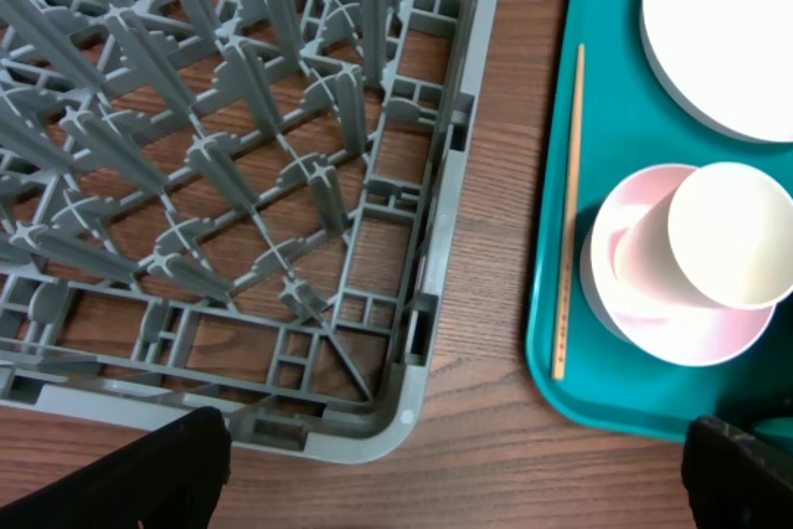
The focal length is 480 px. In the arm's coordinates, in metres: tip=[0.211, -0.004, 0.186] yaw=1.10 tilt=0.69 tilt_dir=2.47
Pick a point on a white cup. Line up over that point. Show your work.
White cup: at (712, 252)
Going straight down, the gripper lands at: (415, 404)
Error right in the picture ≈ 0.145 m
Error up in the picture ≈ 0.072 m
Picture right, in the arm's axes = (cos(yaw), sin(yaw)) = (cos(1.10), sin(1.10)) = (0.454, 0.891)
Picture up, in the arm's axes = (-sin(yaw), cos(yaw)) = (-0.891, 0.454)
Move = error right · picture right + error up · picture up = 0.145 · (0.454, 0.891) + 0.072 · (-0.891, 0.454) = (0.002, 0.162) m
Goal = tip + move = (0.211, -0.004) + (0.002, 0.162) = (0.213, 0.158) m
Distance to move = √(0.002² + 0.162²) = 0.162 m
Lined up before the move (within 0.02 m)? 0.162 ≥ 0.02, so no
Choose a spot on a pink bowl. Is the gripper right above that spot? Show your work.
Pink bowl: at (696, 337)
Going straight down, the gripper lands at: (415, 404)
Error right in the picture ≈ 0.169 m
Error up in the picture ≈ 0.034 m
Picture right, in the arm's axes = (cos(yaw), sin(yaw)) = (cos(1.10), sin(1.10)) = (0.454, 0.891)
Picture up, in the arm's axes = (-sin(yaw), cos(yaw)) = (-0.891, 0.454)
Move = error right · picture right + error up · picture up = 0.169 · (0.454, 0.891) + 0.034 · (-0.891, 0.454) = (0.046, 0.166) m
Goal = tip + move = (0.211, -0.004) + (0.046, 0.166) = (0.257, 0.162) m
Distance to move = √(0.046² + 0.166²) = 0.172 m
Lined up (within 0.02 m)? 0.172 ≥ 0.02, so no
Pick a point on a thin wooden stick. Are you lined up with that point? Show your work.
Thin wooden stick: at (563, 313)
Going straight down, the gripper lands at: (415, 404)
Error right in the picture ≈ 0.100 m
Error up in the picture ≈ 0.050 m
Picture right, in the arm's axes = (cos(yaw), sin(yaw)) = (cos(1.10), sin(1.10)) = (0.454, 0.891)
Picture up, in the arm's axes = (-sin(yaw), cos(yaw)) = (-0.891, 0.454)
Move = error right · picture right + error up · picture up = 0.100 · (0.454, 0.891) + 0.050 · (-0.891, 0.454) = (0.001, 0.112) m
Goal = tip + move = (0.211, -0.004) + (0.001, 0.112) = (0.212, 0.108) m
Distance to move = √(0.001² + 0.112²) = 0.112 m
Lined up (within 0.02 m)? 0.112 ≥ 0.02, so no
